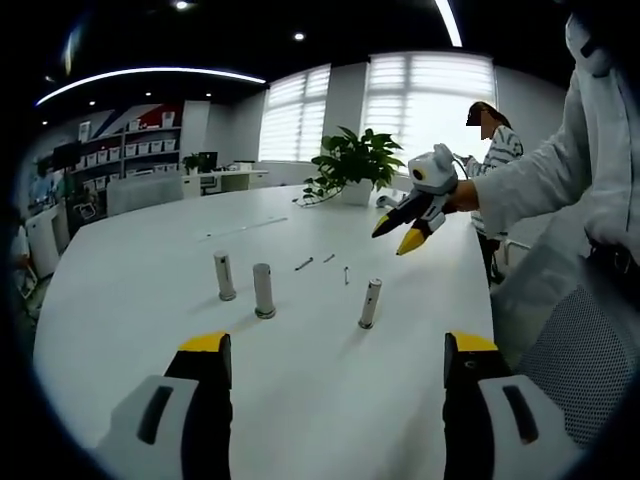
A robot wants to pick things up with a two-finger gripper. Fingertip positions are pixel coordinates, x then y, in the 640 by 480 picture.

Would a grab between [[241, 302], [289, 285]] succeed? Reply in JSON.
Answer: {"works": true}

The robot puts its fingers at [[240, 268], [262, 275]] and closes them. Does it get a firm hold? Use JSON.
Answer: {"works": false, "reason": "misses"}

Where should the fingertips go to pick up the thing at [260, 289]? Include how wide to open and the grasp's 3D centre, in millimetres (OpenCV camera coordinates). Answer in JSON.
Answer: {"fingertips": [[243, 297], [282, 283]], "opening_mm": 52, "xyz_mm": [-81, 53, 229]}

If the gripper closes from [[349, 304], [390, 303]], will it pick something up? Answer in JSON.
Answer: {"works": true}

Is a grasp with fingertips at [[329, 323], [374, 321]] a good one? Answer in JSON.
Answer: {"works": false, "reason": "misses"}

